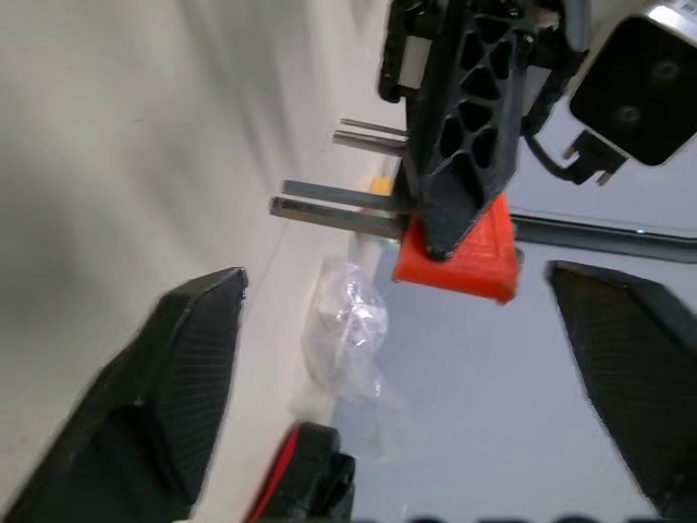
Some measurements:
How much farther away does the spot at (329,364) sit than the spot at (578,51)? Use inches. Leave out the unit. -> 12.9
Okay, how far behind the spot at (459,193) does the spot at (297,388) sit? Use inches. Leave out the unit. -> 13.1
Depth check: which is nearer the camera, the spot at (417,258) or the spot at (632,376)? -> spot at (632,376)
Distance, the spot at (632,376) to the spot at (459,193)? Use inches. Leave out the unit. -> 1.9
